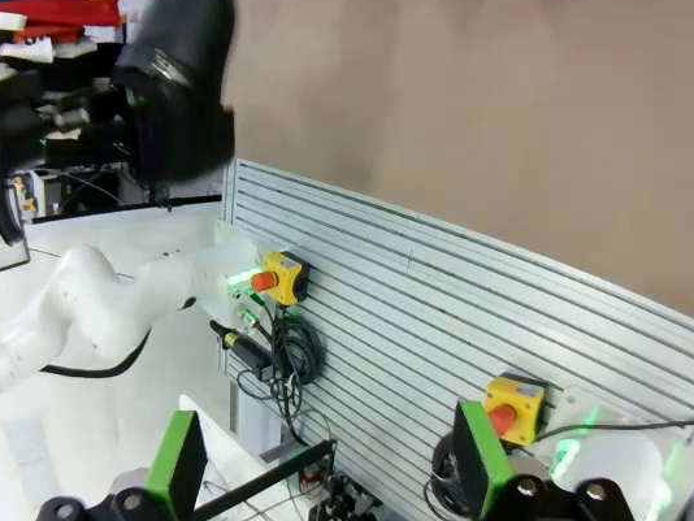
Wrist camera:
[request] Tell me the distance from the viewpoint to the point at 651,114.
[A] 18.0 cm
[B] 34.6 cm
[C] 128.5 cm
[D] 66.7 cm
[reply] [B] 34.6 cm
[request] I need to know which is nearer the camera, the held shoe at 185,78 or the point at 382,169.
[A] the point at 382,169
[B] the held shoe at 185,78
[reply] [B] the held shoe at 185,78
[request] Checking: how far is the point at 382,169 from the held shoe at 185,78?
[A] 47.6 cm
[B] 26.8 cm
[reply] [B] 26.8 cm
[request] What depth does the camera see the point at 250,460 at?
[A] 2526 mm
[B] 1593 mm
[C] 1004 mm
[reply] [C] 1004 mm
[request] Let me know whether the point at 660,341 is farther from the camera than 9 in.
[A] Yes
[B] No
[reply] [A] Yes
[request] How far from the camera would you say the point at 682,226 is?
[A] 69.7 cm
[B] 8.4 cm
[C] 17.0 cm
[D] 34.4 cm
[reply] [D] 34.4 cm
